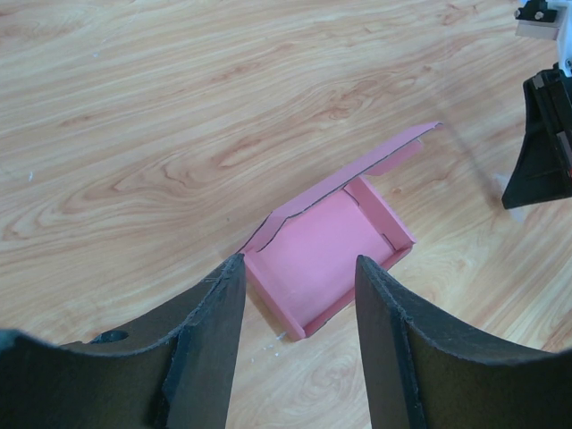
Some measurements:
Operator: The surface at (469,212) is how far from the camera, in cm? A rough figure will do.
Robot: The camera is 38 centimetres from the surface at (469,212).
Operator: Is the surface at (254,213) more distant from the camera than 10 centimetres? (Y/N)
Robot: Y
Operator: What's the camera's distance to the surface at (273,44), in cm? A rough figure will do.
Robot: The depth is 40 centimetres.
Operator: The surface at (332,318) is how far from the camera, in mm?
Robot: 302 millimetres or so.
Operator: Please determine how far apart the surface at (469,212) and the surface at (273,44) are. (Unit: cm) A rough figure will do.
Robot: About 26 centimetres, straight-line.
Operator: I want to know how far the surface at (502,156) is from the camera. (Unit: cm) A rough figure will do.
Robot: About 42 centimetres.
